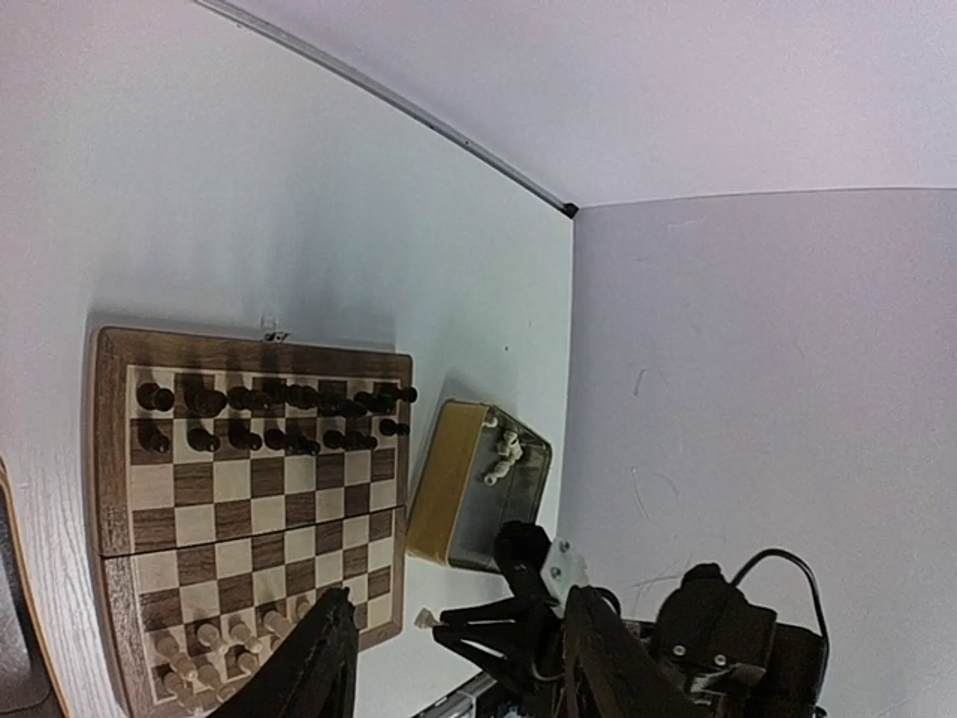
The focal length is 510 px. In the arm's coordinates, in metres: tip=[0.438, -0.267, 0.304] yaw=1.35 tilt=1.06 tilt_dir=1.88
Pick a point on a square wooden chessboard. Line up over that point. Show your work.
Square wooden chessboard: pixel (225, 537)
Where the gripper would land: (74, 439)
Gap right in the picture ≈ 0.098 m
Gap up in the picture ≈ -0.076 m
Picture right, in the arm's axes = (cos(yaw), sin(yaw)) = (cos(1.35), sin(1.35)) = (0.219, 0.976)
Picture up, in the arm's axes = (-sin(yaw), cos(yaw)) = (-0.976, 0.219)
Move = gap right × picture right + gap up × picture up = 0.098 × (0.219, 0.976) + (-0.076) × (-0.976, 0.219) = (0.096, 0.079) m
Goal = tip + move = (0.438, -0.267) + (0.096, 0.079) = (0.534, -0.188) m
Length of the move = √(0.096² + 0.079²) = 0.124 m
Lined up already (within 0.02 m)? 0.124 ≥ 0.02, so no
